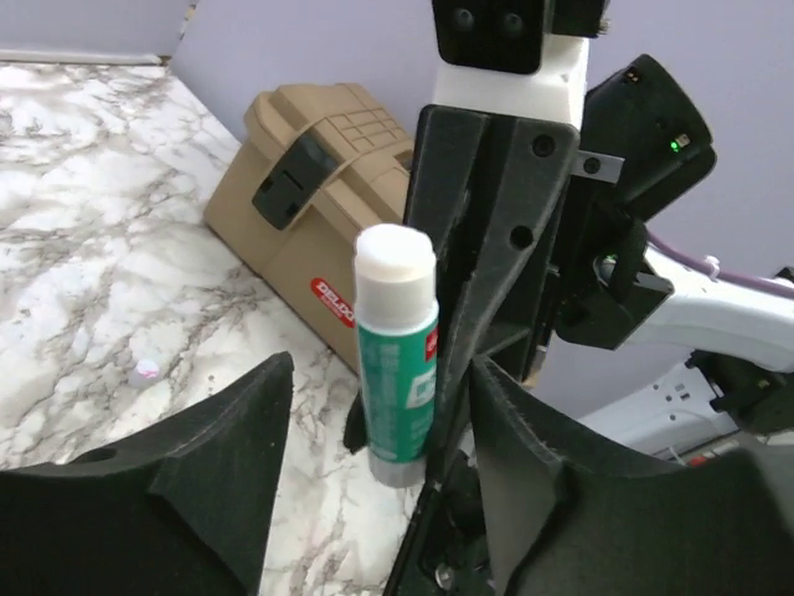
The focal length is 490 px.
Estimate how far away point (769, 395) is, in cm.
39.3
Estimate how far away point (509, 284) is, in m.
0.161
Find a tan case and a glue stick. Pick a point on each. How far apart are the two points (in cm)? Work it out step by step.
Tan case: pixel (329, 135), depth ≈ 51.7 cm
Glue stick: pixel (395, 307), depth ≈ 10.8 cm
Difference across the image ≈ 19.5 cm
Depth difference = 51.7 − 10.8 = 40.9 cm
Straight-line distance = √(difference across the image² + depth difference²) = √(19.5² + 40.9²) = 45.3 cm
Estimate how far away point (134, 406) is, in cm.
42.6
